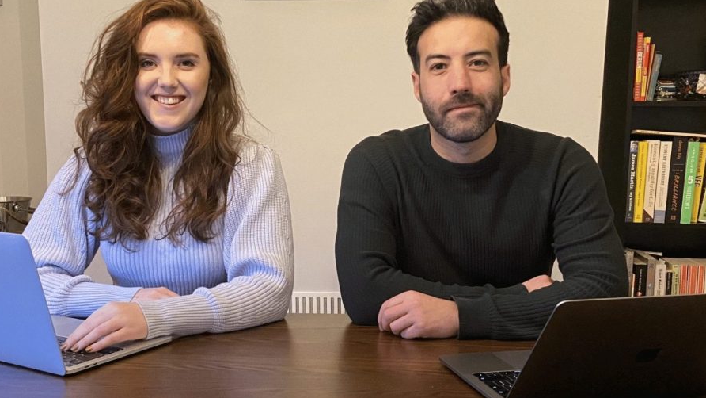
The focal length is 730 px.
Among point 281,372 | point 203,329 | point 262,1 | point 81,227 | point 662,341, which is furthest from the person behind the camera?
point 262,1

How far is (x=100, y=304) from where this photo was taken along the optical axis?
1.33 m

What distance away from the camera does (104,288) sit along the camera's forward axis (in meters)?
1.37

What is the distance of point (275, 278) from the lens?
4.59ft

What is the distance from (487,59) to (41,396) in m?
1.11

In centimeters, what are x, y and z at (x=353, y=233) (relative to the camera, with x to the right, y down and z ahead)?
(0, 7, 149)

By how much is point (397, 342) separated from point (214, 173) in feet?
1.81

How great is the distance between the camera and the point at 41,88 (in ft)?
9.29

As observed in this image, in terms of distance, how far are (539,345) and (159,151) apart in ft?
3.35

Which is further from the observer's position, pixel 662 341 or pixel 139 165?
pixel 139 165

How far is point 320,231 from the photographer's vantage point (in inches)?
102

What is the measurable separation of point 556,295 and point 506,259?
24cm

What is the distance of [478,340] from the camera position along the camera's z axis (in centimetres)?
123

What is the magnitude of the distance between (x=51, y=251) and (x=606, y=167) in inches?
79.6

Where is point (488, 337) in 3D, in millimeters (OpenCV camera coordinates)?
(230, 235, 1240)

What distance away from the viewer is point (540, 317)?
1.28m

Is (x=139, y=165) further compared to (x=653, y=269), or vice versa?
(x=653, y=269)

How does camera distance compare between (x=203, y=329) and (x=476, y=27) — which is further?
(x=476, y=27)

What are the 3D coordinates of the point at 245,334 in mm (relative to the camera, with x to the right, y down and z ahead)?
(-187, 236, 1267)

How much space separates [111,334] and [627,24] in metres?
2.16

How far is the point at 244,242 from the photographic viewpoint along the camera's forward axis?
1.45 m

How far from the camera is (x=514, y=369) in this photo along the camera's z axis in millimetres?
1048

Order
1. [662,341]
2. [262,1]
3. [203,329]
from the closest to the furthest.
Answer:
[662,341] < [203,329] < [262,1]
